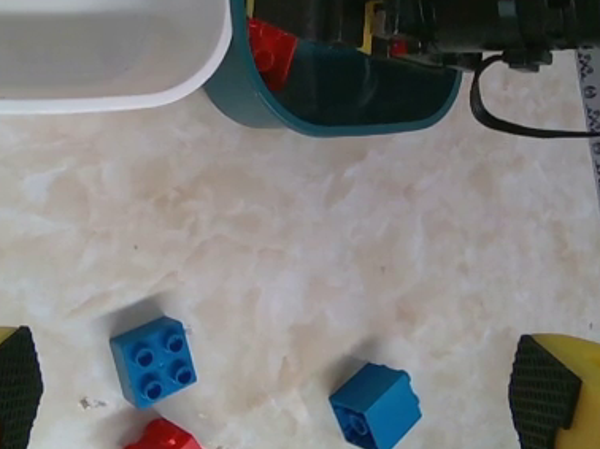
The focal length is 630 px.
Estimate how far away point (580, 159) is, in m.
0.565
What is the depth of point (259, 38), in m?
0.332
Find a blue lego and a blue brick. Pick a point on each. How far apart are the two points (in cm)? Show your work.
Blue lego: pixel (373, 405), depth ≈ 35.4 cm
Blue brick: pixel (151, 351), depth ≈ 29.0 cm
Offset across the image ≈ 12.6 cm
Depth offset = 35.4 - 29.0 = 6.4 cm
Distance = √(offset across the image² + depth offset²) = √(12.6² + 6.4²) = 14.1 cm
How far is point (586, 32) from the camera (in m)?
0.217
